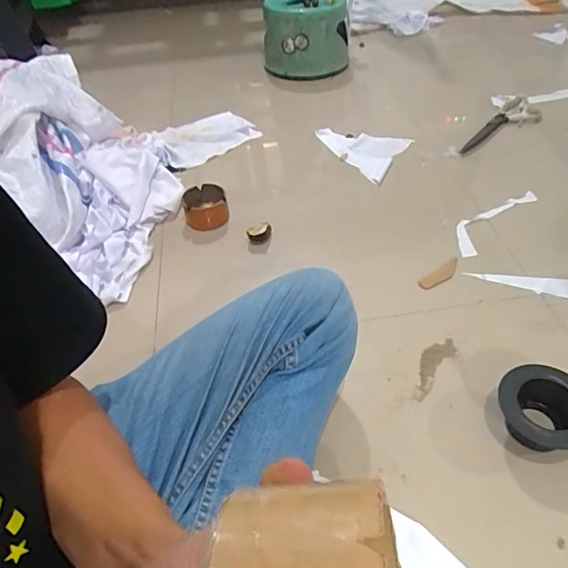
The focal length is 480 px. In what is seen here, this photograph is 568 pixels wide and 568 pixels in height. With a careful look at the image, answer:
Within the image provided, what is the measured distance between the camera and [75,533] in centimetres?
29.9

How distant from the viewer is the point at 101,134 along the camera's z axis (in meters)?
1.022

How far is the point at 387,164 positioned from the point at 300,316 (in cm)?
64.3

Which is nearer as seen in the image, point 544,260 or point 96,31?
point 544,260

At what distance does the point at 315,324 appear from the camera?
20.18 inches

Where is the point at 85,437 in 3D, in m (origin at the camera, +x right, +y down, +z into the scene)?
(-0.144, 0.111, 0.350)

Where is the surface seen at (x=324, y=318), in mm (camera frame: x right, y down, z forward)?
(44, 38, 518)

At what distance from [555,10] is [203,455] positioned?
83.83 inches

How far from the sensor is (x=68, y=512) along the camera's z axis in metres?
0.308

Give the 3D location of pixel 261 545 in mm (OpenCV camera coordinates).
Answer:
(-8, 93, 170)

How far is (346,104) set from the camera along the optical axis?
1.450 metres

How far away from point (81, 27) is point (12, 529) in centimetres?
218.5

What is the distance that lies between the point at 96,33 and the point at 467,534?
2.179 metres

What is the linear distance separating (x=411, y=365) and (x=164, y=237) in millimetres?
521

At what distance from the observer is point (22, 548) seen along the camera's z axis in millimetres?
297

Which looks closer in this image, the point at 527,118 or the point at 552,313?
the point at 552,313

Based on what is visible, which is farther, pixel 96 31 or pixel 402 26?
pixel 96 31

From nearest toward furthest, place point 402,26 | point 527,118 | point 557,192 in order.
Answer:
point 557,192 < point 527,118 < point 402,26

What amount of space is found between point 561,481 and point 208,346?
42.9 cm

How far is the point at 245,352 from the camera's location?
493 mm

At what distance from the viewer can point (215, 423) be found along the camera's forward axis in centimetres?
45.7

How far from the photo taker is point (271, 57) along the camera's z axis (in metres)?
1.433

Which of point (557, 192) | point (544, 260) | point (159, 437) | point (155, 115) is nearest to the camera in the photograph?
point (159, 437)
